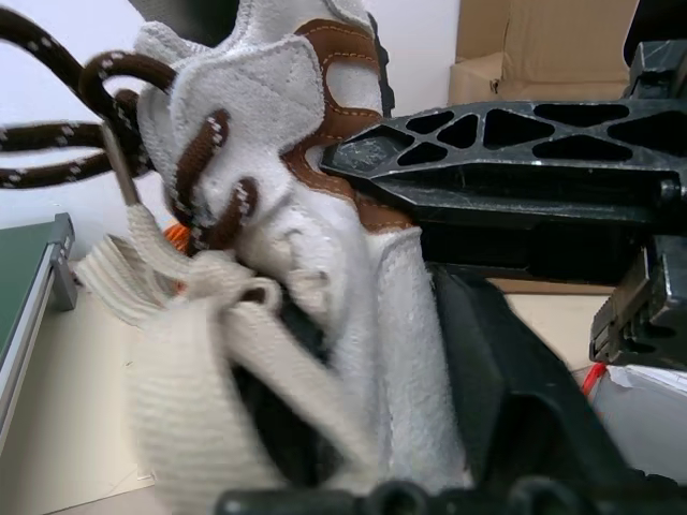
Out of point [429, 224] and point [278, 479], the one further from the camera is point [429, 224].
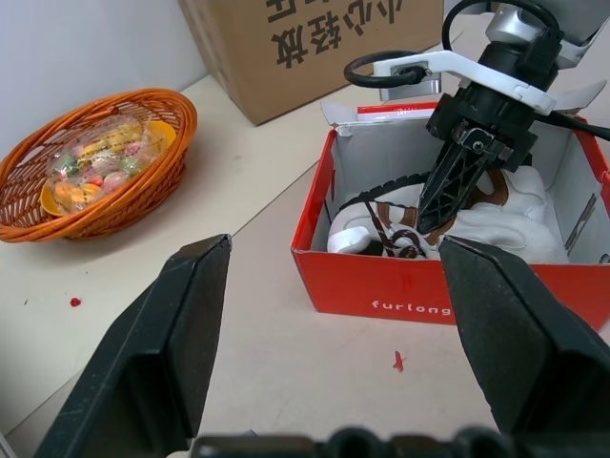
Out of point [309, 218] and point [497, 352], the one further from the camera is point [309, 218].
